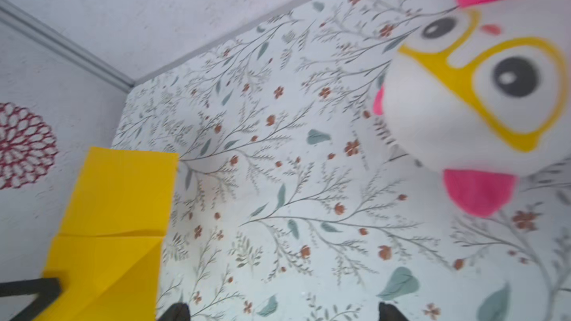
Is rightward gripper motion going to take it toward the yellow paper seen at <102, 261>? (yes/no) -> no
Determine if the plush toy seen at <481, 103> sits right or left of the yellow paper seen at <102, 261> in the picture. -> right
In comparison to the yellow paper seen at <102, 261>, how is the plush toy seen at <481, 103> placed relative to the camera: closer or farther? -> closer
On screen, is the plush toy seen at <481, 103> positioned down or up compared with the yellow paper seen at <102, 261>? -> up
